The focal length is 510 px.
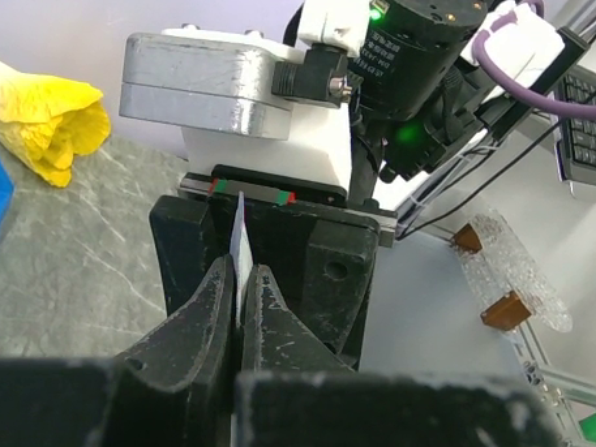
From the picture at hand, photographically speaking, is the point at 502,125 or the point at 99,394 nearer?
the point at 99,394

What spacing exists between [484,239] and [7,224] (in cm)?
74.2

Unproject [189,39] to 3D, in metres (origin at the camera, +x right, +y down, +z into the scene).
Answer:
(-0.028, -0.048, 0.130)

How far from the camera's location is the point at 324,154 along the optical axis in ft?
0.547

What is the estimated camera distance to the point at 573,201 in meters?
1.049

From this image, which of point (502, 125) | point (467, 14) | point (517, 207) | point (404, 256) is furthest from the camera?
point (517, 207)

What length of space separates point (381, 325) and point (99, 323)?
389 mm

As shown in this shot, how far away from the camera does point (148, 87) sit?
0.438 feet

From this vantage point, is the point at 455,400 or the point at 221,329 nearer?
the point at 455,400

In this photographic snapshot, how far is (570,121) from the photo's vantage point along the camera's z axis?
643 mm

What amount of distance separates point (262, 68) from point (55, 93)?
1.720 feet

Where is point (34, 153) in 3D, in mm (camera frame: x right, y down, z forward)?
(-298, -79, 557)

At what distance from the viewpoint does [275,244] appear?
0.600 feet

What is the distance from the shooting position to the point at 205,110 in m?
0.130

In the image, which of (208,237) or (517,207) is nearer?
(208,237)

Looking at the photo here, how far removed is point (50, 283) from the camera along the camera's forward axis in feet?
1.685

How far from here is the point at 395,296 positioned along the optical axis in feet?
2.603

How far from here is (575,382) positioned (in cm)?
85.2

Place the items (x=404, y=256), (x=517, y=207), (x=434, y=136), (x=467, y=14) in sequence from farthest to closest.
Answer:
1. (x=517, y=207)
2. (x=404, y=256)
3. (x=434, y=136)
4. (x=467, y=14)

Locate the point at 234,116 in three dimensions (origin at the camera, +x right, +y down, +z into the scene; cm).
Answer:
(-1.6, -2.7, 13.0)

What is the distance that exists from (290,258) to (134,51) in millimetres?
88

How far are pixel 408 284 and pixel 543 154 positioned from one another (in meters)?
0.376

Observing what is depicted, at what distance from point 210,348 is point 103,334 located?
46.8 cm
